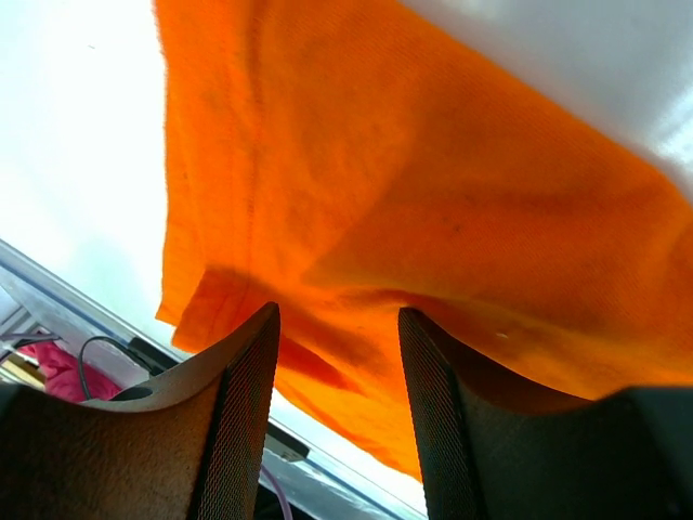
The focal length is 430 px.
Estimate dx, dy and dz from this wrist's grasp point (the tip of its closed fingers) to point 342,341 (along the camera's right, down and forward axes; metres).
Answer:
(0.001, 0.015, 0.027)

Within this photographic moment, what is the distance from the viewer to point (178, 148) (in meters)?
0.141

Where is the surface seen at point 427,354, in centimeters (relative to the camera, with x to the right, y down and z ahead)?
(2.0, 2.3, 10.8)

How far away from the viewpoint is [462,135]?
8.9 centimetres

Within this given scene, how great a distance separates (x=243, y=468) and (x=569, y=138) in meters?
0.097

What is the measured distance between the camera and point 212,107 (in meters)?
0.118

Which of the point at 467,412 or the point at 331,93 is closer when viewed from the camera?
the point at 467,412

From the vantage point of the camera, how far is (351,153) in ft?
0.352

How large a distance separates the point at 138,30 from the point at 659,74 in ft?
0.387

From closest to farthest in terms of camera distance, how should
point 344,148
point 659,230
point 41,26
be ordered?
point 659,230 < point 344,148 < point 41,26

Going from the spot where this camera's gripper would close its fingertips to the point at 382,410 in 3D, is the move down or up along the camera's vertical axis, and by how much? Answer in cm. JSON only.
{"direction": "down", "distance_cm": 5.9}

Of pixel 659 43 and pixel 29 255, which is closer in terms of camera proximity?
pixel 659 43

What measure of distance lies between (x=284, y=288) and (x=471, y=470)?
4.43 inches

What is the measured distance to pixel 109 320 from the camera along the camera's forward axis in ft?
1.307

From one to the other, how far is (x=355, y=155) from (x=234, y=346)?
0.056 metres

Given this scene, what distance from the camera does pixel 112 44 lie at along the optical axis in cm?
11.9

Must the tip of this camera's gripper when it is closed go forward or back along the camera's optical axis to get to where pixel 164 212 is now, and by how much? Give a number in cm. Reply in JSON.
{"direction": "forward", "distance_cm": 3.3}

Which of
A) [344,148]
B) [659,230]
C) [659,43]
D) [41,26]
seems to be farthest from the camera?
[41,26]

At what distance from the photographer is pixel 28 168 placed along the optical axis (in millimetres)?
218

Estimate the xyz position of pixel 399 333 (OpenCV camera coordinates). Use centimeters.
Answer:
(1.9, 2.6, 15.8)

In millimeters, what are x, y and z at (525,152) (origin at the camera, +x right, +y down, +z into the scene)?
(36, -22, 85)

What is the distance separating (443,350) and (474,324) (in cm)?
3.6

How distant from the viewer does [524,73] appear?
7.5 centimetres

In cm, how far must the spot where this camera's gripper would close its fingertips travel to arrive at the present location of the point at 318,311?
2.2

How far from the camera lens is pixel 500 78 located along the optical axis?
0.253ft

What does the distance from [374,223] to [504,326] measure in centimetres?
5.0
